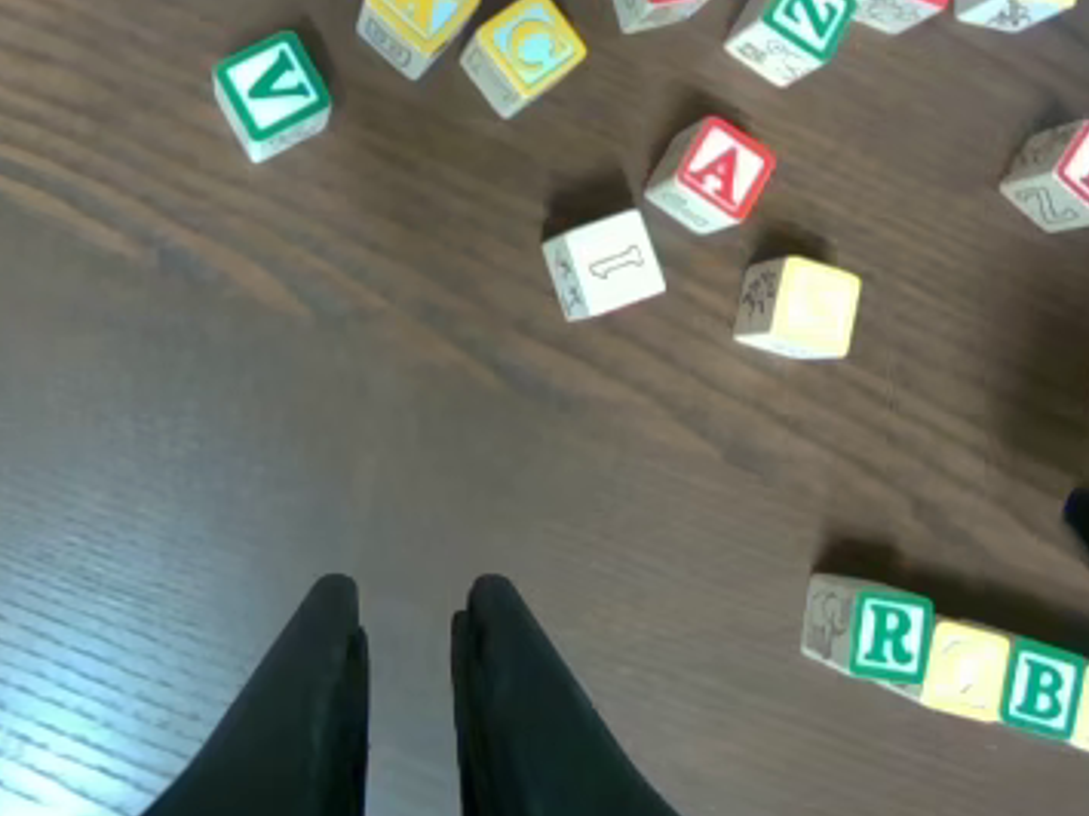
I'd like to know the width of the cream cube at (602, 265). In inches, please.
1.4 inches
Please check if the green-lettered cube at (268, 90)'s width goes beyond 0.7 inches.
Yes
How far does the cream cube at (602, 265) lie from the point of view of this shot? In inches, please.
13.5 inches
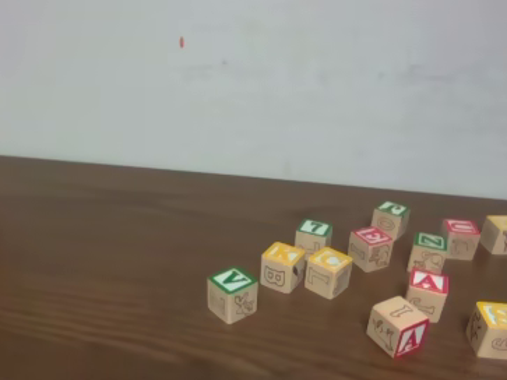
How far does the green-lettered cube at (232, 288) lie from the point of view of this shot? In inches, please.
14.0 inches
